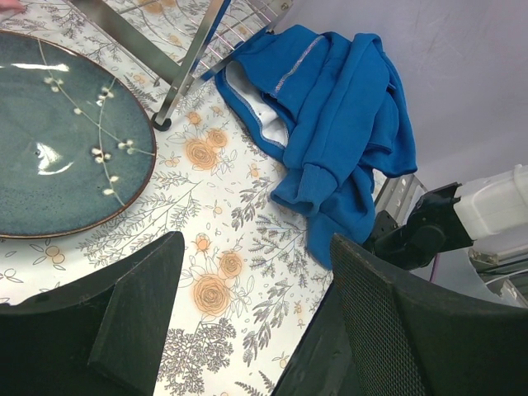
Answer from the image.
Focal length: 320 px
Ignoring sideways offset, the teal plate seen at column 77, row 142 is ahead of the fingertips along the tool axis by 158 mm.
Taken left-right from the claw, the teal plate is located 172 mm to the left.
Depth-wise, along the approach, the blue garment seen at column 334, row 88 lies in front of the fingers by 372 mm.
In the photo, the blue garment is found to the right of the gripper.
